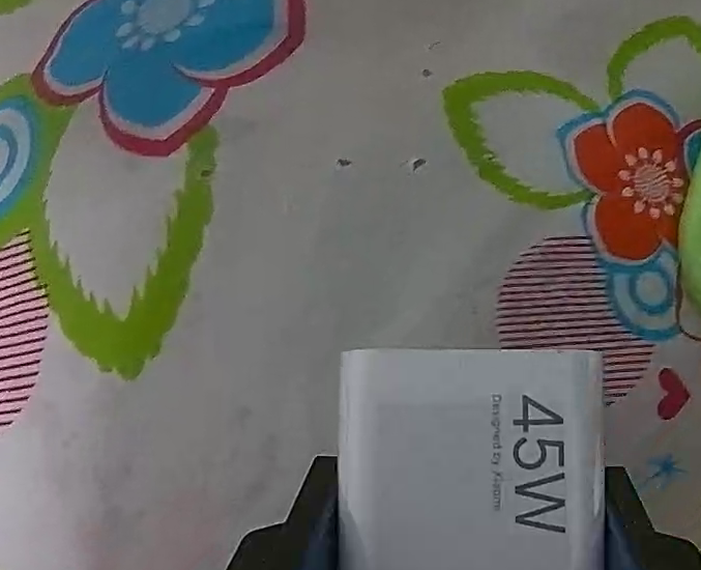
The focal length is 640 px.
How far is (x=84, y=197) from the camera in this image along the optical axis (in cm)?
15.7

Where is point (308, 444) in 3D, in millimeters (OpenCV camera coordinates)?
(-9, 33, 130)

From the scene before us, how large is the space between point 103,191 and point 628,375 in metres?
0.134

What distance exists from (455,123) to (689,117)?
0.058m

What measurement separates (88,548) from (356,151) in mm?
112

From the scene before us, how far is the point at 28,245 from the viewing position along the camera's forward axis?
15.7 cm

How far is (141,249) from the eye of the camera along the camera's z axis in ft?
0.489

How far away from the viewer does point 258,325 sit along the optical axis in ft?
0.455

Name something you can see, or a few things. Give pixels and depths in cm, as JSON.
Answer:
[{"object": "white charger", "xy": [471, 510], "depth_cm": 9.5}, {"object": "printed floral cloth", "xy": [272, 252], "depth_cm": 14.3}]

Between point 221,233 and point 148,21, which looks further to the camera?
point 148,21

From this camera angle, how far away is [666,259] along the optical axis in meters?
0.128

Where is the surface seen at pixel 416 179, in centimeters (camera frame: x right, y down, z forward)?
(1.5, -2.4, 14.2)

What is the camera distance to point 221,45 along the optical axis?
162 millimetres

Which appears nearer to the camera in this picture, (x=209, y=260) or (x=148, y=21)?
(x=209, y=260)

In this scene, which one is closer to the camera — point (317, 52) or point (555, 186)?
point (555, 186)

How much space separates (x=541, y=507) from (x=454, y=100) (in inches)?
3.77

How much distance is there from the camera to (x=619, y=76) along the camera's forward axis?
14.1 cm

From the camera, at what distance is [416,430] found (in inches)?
3.96
